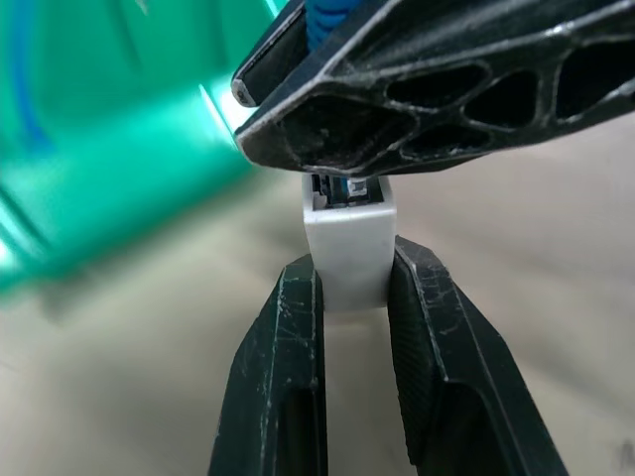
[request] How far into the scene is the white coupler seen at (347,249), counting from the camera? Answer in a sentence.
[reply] Measured from the camera, the white coupler seen at (347,249) is 8.1 cm away.
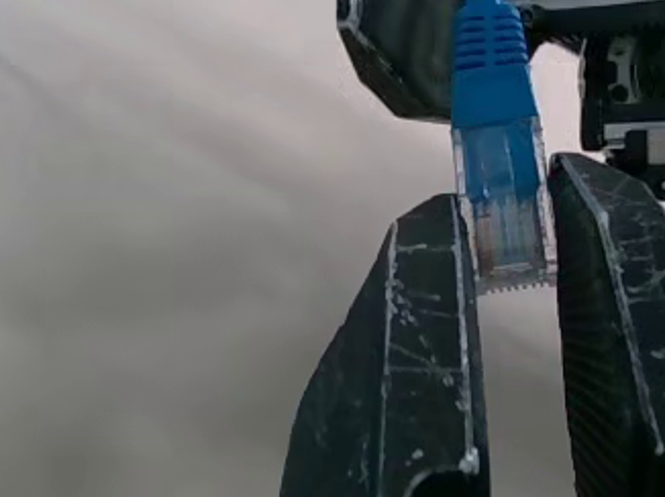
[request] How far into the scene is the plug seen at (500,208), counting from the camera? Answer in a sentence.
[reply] Measured from the camera, the plug seen at (500,208) is 9.4 cm away.
